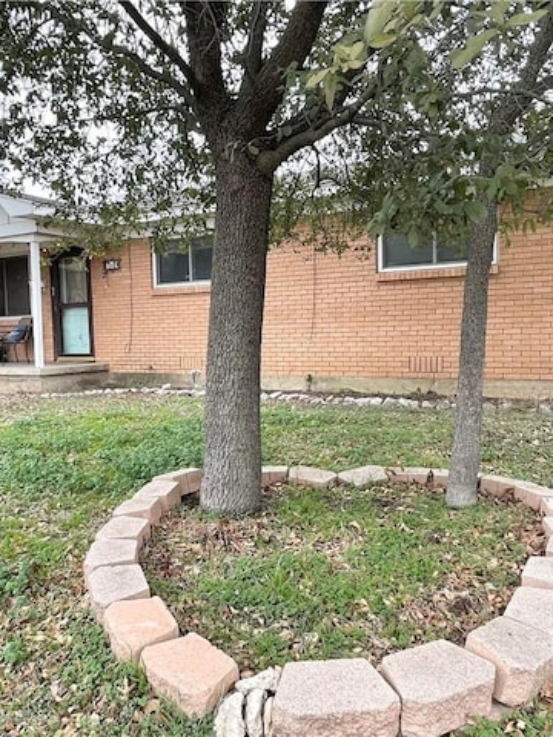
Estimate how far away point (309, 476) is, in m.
3.730
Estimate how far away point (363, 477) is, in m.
3.717
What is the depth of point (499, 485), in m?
3.465
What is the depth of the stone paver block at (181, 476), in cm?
361.1
